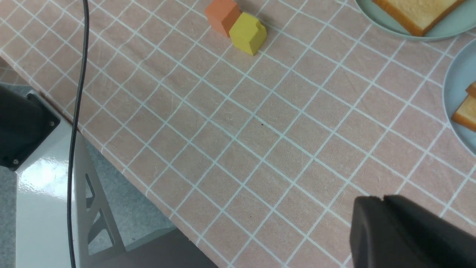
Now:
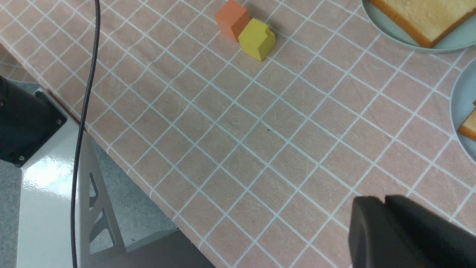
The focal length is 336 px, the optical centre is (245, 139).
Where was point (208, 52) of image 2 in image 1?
[200, 48]
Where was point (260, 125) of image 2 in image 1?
[253, 120]
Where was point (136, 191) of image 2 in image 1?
[134, 190]
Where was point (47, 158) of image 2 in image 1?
[42, 160]
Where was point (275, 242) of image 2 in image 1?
[272, 236]
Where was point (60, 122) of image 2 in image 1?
[53, 124]
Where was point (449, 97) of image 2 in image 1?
[442, 85]
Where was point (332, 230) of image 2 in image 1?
[328, 222]
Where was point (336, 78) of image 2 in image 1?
[328, 70]
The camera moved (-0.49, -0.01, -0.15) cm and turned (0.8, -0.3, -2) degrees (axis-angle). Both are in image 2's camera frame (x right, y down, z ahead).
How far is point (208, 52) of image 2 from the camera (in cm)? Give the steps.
Same point in image 1: (200, 48)
Lens distortion: small
Without the rotation = (200, 48) rotated by (-0.8, 0.3, 2) degrees = (205, 52)
Parallax in x = 205 - 208 = -3 px, too small to triangulate
Depth: about 49.8 cm
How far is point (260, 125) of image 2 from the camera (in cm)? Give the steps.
Same point in image 1: (253, 120)
Lens distortion: small
Without the rotation = (253, 120) rotated by (-0.8, 0.3, 2) degrees = (255, 125)
Parallax in x = 255 - 260 = -5 px, too small to triangulate
Depth: about 44.4 cm
